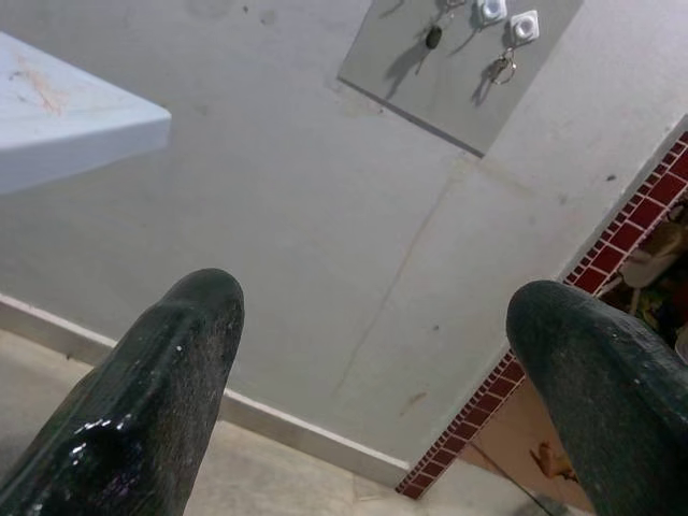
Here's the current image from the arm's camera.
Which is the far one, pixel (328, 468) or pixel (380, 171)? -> pixel (328, 468)
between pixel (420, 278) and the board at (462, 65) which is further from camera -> pixel (420, 278)
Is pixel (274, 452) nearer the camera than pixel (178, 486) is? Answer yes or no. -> No.
